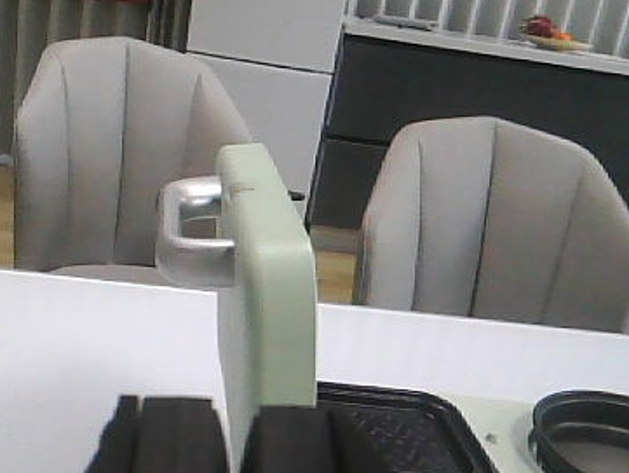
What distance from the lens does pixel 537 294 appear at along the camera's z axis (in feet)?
4.901

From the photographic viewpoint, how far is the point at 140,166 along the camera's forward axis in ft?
5.762

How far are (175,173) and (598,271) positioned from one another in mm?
837

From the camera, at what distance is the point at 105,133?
1.716 m

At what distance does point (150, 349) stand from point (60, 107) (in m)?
0.986

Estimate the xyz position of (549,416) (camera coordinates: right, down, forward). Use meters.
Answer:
(0.172, 0.132, 0.644)

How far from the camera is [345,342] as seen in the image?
0.877 metres

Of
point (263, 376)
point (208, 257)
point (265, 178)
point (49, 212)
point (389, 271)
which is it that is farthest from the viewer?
point (49, 212)

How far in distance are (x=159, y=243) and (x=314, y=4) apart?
9.791 feet

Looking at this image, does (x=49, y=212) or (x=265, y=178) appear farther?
(x=49, y=212)

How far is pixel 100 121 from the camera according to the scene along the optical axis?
5.602ft

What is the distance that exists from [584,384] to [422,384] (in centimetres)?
18.7

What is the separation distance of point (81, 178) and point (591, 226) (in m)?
0.957

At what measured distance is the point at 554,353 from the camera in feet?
3.141

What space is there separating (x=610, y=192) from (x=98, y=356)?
3.278 ft

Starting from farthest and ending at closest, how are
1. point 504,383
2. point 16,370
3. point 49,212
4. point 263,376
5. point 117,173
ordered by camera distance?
1. point 117,173
2. point 49,212
3. point 504,383
4. point 16,370
5. point 263,376

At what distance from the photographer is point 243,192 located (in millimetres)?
425

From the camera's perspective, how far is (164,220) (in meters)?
0.429

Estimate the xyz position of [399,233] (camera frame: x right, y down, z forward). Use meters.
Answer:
(0.138, -0.005, 1.405)

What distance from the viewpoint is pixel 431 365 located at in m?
0.865

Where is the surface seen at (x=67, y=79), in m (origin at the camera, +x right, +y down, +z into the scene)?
(-0.486, -0.308, 1.657)

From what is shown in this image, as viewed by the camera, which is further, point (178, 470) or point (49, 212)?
point (49, 212)

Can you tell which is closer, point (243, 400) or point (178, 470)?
point (178, 470)
